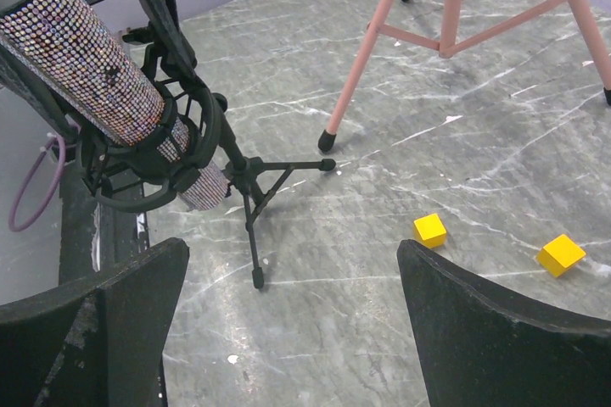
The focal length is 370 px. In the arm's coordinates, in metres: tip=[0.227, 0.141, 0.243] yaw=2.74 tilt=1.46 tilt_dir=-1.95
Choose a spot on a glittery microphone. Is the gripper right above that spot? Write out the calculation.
Glittery microphone: at (50, 31)
Spot straight below the gripper: (348, 359)
Gap right in the image ~ -0.102 m
Gap up in the image ~ 0.091 m
Image right, in the arm's axes = (cos(yaw), sin(yaw)) = (cos(2.74), sin(2.74)) = (-0.920, 0.391)
Image up, in the arm's axes = (-sin(yaw), cos(yaw)) = (-0.391, -0.920)
Move = gap right * image right + gap up * image up = -0.102 * (-0.920, 0.391) + 0.091 * (-0.391, -0.920) = (0.058, -0.124) m
Target = tip + move = (0.227, 0.141) + (0.058, -0.124) = (0.285, 0.017) m
Length of the move = sqrt(0.058**2 + (-0.124)**2) = 0.137 m
Lined up (within 0.02 m)? 0.137 >= 0.02, so no
